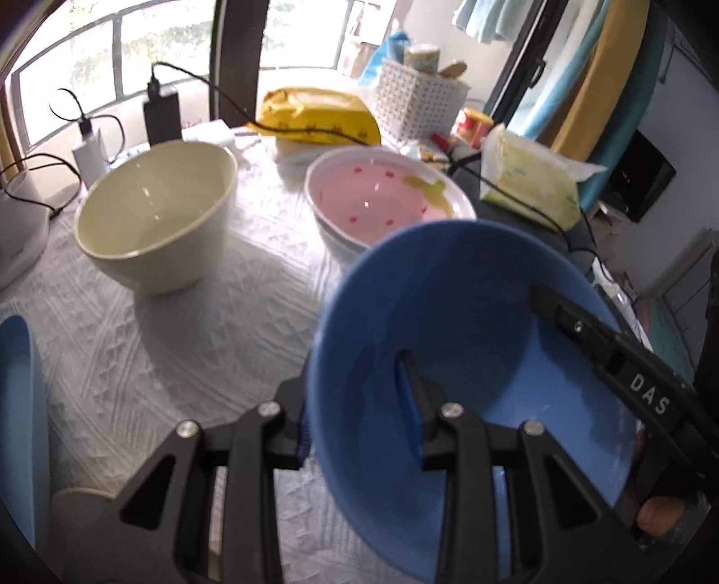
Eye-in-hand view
What depth does the camera see pixel <405, 237> at?
About 11.3 centimetres.
What depth does the camera see pixel <247, 414> at?
About 7.4 centimetres.
What depth does the camera see pixel <452, 428> at?
About 7.0 centimetres.
